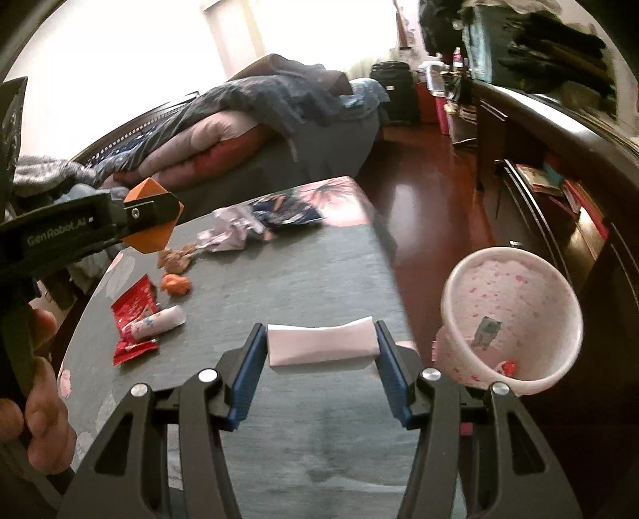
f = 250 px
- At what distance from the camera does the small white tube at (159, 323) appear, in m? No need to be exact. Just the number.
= 0.22
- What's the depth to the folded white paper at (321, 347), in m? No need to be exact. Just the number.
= 0.10
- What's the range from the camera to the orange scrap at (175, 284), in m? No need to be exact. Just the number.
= 0.26
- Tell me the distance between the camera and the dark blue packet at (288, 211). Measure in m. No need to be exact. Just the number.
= 0.34
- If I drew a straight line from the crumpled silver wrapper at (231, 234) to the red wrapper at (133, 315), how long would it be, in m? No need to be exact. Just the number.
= 0.18
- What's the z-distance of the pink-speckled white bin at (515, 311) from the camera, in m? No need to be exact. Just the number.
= 0.34
